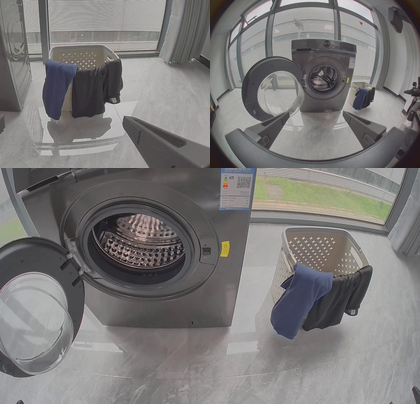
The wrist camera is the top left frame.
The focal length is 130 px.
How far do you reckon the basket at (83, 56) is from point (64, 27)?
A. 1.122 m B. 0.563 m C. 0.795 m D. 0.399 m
B

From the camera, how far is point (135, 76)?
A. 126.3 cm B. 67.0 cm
A

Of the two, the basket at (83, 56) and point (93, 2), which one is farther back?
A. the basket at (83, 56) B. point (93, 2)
B

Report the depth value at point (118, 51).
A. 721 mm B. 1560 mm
B

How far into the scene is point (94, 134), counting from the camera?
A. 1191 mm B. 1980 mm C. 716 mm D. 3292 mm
C

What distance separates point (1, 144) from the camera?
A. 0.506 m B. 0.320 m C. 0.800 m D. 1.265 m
A

